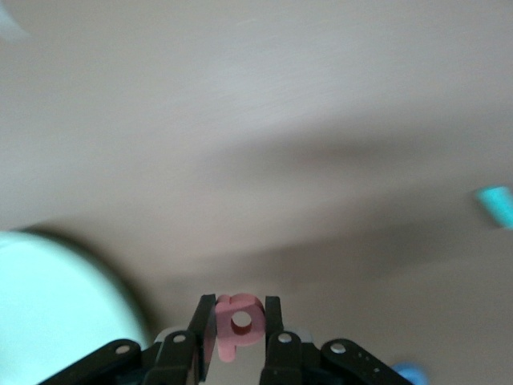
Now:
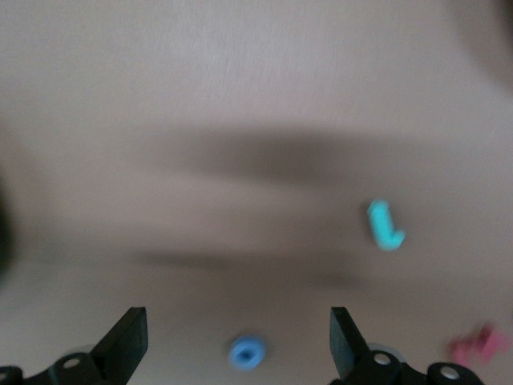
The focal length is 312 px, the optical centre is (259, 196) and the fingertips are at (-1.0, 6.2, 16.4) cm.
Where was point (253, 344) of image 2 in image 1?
[414, 373]
